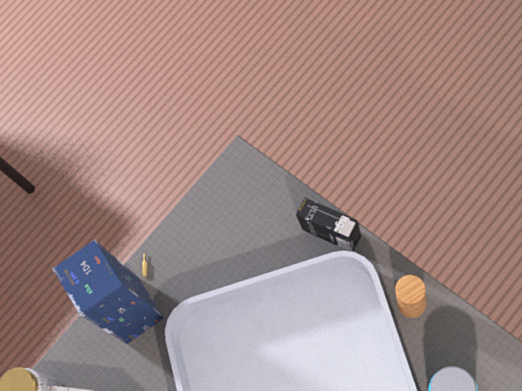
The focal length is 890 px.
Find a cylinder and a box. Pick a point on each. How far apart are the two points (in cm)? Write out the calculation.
Cylinder: pixel (411, 296), depth ≈ 119.5 cm
Box: pixel (108, 292), depth ≈ 115.6 cm
Difference across the image ≈ 40.1 cm
Depth difference = 119.5 - 115.6 = 3.9 cm
Straight-line distance = sqrt(difference across the image^2 + depth difference^2) = sqrt(40.1^2 + 3.9^2) = 40.3 cm
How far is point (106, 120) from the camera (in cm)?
252.3
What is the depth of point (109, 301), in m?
1.175
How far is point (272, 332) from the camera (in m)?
1.295
